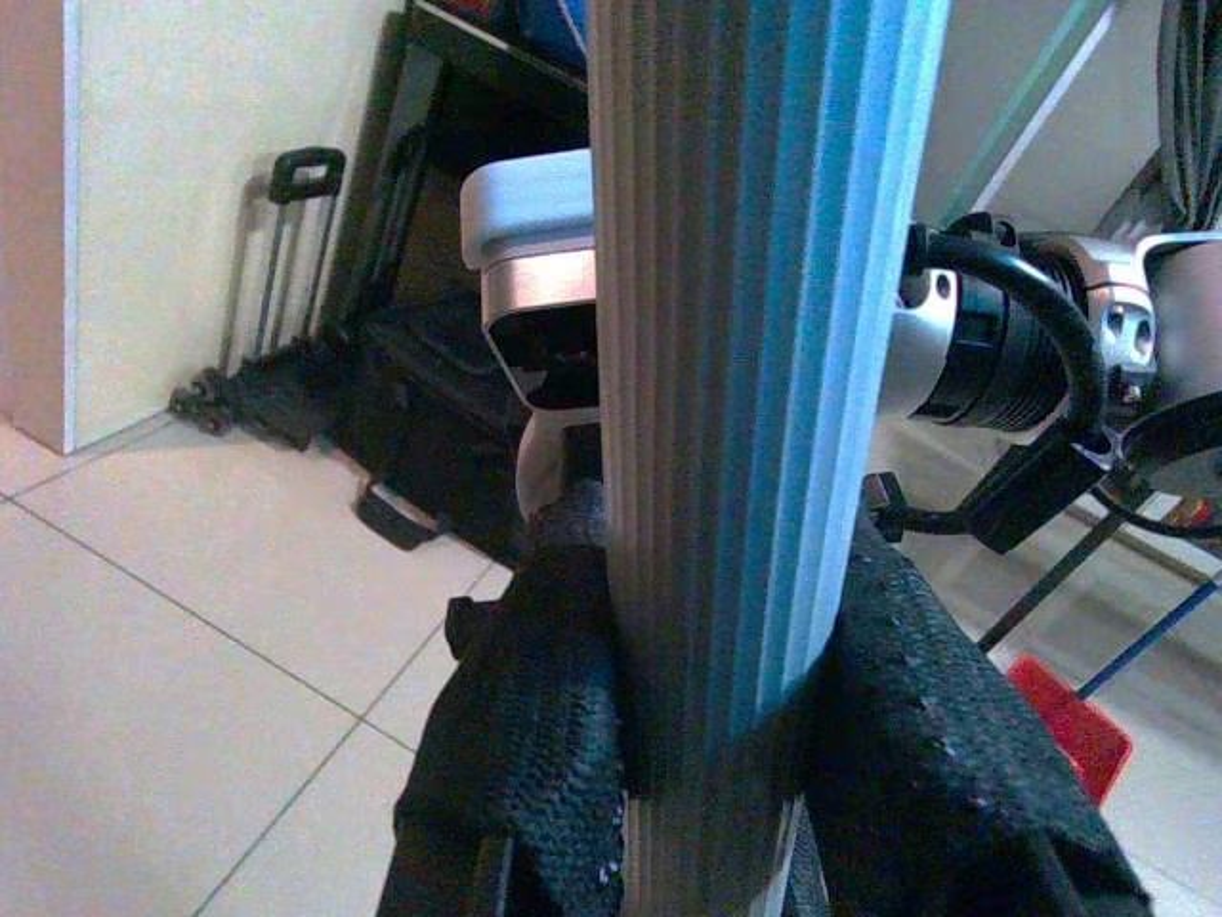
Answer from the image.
Between the handle at (291,186) and the ribbed blue pole at (749,476), what's closest to the camera?
Answer:
the ribbed blue pole
Before I do anything, I need to know how wide the handle at (291,186) is. [m]
Answer:
~0.067 metres
